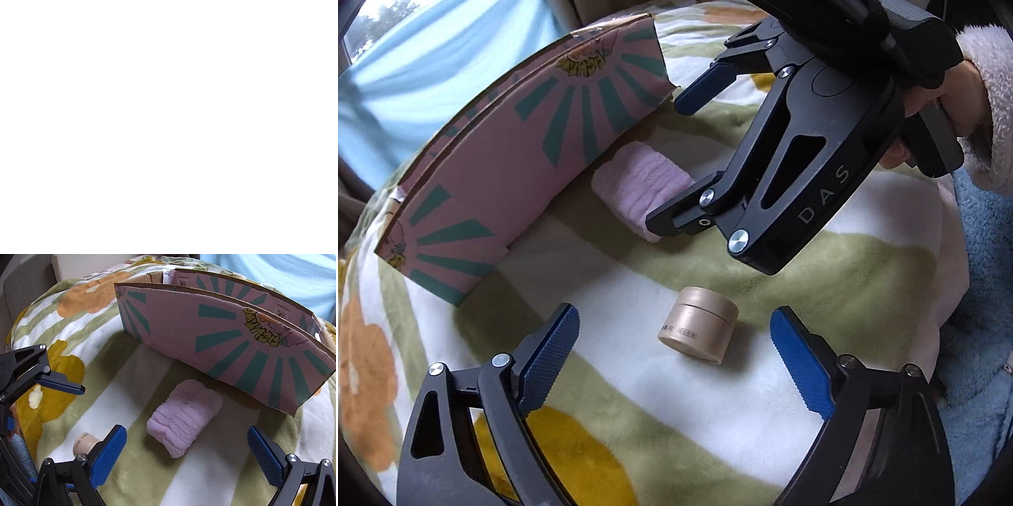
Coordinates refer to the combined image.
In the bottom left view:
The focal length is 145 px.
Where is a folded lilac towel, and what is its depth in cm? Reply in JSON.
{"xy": [186, 416], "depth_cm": 13.4}
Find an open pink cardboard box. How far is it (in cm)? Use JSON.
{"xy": [221, 338], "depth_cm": 14.0}
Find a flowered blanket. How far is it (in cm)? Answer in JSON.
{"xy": [144, 472], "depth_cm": 12.4}
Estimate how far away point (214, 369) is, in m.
0.17
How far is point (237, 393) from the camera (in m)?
0.18
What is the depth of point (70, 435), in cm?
13.4
